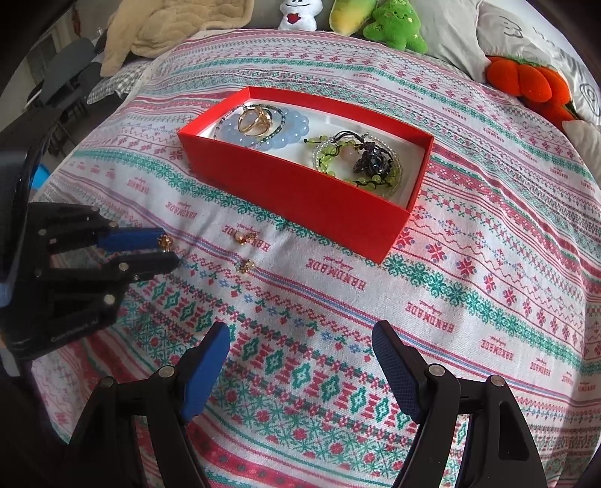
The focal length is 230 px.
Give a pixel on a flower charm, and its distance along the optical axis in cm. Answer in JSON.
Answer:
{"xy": [165, 241], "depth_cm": 15.5}

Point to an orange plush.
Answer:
(526, 80)

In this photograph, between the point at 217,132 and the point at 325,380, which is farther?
the point at 217,132

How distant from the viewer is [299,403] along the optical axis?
4.70 inches

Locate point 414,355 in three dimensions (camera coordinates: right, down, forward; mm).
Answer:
(45, 37, 79)

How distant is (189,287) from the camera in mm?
158

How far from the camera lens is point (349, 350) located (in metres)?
0.139

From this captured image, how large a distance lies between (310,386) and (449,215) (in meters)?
0.182

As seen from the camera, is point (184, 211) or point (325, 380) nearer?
point (325, 380)

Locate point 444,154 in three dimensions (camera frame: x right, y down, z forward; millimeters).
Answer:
(159, -121, 202)

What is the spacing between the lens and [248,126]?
17.1 cm

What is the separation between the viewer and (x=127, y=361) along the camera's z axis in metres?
0.129

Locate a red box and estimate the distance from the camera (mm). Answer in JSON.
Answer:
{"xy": [301, 188], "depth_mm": 140}

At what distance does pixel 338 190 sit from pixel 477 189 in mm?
180

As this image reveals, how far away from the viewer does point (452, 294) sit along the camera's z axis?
150 millimetres

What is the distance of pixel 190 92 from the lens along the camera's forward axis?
276 millimetres

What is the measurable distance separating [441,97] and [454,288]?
329 mm

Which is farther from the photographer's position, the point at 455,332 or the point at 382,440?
the point at 455,332

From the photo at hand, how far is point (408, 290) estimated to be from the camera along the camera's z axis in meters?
0.152

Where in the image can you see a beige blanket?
(169, 25)

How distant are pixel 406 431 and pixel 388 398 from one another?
0.030m

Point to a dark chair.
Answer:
(67, 71)
